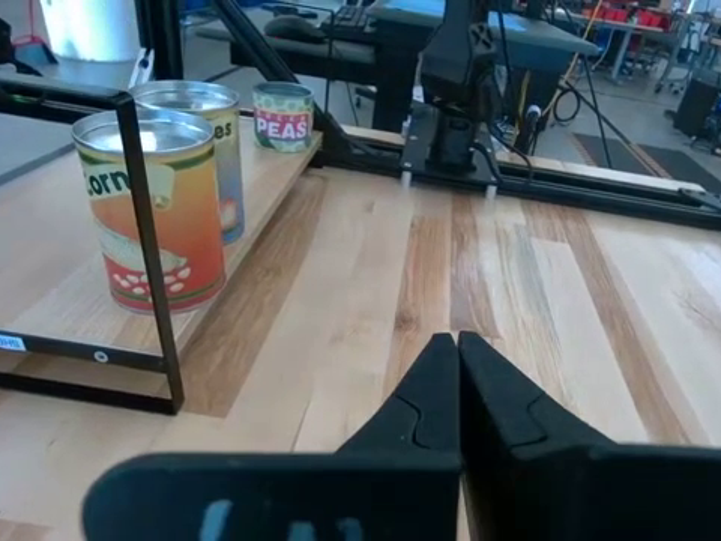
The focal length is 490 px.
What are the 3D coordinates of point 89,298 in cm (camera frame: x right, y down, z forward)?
(-15.8, 1.6, 29.8)

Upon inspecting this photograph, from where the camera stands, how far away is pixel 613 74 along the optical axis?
4547 mm

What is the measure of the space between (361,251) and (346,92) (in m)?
0.630

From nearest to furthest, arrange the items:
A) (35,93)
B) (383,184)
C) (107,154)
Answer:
(35,93), (107,154), (383,184)

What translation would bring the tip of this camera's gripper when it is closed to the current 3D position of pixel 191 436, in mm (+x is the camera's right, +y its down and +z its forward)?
(-113, 73, 170)

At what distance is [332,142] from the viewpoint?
615 millimetres

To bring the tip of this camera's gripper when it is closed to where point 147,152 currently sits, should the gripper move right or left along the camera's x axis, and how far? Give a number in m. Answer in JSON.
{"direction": "left", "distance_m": 0.120}

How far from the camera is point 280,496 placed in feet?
0.118

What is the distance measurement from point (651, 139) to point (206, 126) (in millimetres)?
4617

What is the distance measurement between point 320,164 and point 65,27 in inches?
152.11

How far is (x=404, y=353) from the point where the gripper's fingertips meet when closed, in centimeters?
24.5

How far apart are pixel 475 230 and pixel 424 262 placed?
0.318ft

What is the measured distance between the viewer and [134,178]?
206 millimetres

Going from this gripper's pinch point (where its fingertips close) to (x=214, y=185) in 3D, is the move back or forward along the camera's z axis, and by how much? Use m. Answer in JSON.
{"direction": "forward", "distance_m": 0.169}

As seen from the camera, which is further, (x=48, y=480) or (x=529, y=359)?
(x=529, y=359)

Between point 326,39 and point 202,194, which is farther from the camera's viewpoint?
point 326,39

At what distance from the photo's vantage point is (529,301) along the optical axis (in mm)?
418

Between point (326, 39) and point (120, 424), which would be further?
point (326, 39)

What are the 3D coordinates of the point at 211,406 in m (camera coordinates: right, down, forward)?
(-0.088, 0.081, 0.296)

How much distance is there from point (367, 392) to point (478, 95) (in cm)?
38.5

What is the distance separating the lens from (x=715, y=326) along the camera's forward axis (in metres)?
0.409

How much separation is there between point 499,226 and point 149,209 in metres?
0.404

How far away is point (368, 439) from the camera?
61 mm

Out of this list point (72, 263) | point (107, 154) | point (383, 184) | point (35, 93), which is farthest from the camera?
point (383, 184)

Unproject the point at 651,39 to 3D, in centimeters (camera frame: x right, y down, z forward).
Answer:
(268.1, -212.9, 427.3)

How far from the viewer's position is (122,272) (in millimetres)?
280

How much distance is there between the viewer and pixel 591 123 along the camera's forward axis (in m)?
3.928
